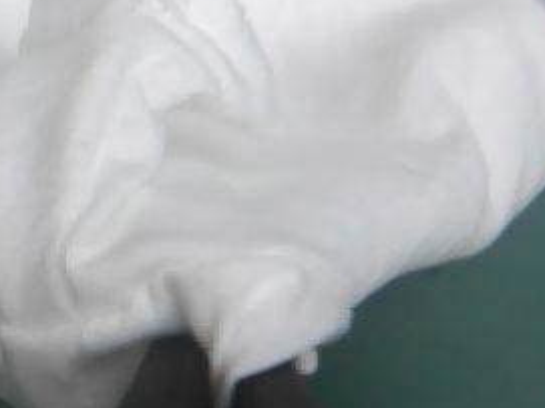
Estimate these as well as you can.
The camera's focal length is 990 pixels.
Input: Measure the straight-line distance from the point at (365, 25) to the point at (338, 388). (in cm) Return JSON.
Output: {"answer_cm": 9.4}
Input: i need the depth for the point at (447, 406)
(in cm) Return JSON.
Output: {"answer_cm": 26.3}
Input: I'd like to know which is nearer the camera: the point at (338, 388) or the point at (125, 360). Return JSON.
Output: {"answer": "point at (125, 360)"}
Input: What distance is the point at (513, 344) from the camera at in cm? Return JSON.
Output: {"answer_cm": 26.5}
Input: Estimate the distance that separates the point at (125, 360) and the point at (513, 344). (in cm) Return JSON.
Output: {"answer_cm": 16.4}
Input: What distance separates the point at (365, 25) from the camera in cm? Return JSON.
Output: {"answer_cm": 24.4}
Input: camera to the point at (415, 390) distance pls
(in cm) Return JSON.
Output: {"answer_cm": 26.3}
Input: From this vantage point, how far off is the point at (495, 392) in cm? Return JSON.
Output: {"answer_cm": 26.3}
